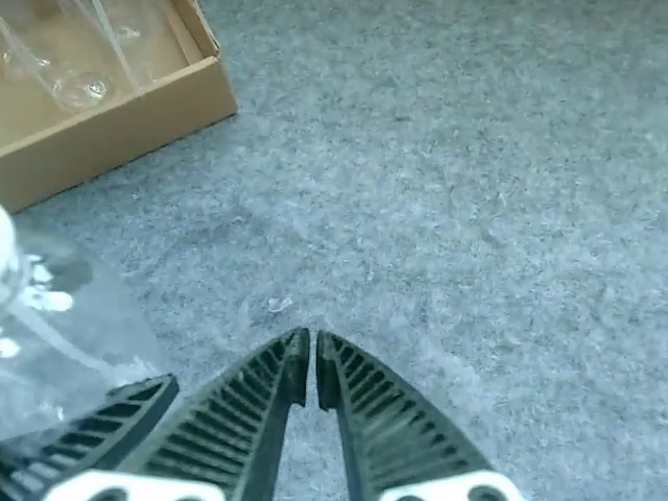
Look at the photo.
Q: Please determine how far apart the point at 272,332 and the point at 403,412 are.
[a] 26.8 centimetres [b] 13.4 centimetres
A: b
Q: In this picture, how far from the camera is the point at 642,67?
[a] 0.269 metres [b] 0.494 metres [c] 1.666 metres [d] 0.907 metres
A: a
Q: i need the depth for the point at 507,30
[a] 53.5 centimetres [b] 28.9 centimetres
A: b
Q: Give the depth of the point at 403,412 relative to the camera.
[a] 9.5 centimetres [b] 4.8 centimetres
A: a
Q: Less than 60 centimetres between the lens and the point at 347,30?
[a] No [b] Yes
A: b
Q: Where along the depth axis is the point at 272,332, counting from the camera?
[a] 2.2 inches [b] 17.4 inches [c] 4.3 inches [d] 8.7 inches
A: d
